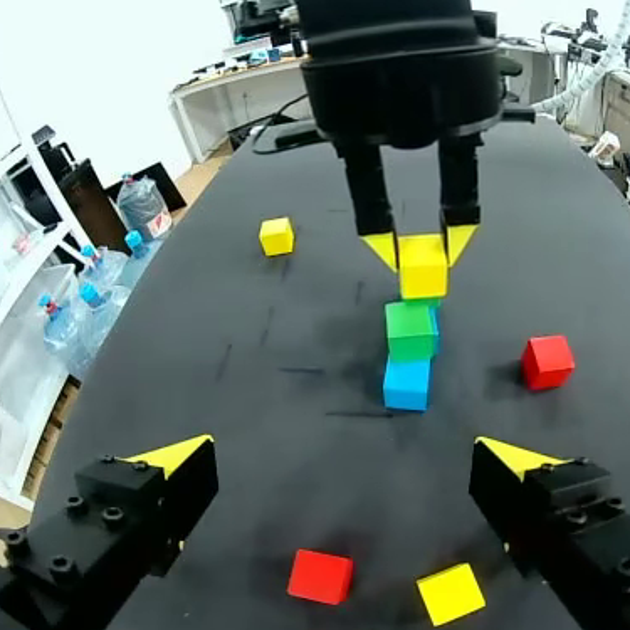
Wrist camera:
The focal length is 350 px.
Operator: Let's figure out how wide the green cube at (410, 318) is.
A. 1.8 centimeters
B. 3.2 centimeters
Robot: B. 3.2 centimeters
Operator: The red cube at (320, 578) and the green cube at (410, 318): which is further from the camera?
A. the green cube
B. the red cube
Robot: A. the green cube
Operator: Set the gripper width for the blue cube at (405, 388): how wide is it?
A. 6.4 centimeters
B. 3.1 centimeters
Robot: B. 3.1 centimeters
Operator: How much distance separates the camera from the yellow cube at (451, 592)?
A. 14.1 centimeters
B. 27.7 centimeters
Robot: A. 14.1 centimeters
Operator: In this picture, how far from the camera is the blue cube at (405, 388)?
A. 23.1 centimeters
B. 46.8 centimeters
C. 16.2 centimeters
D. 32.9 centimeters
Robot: A. 23.1 centimeters
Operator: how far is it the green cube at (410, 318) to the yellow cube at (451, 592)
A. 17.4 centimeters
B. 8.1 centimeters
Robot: A. 17.4 centimeters
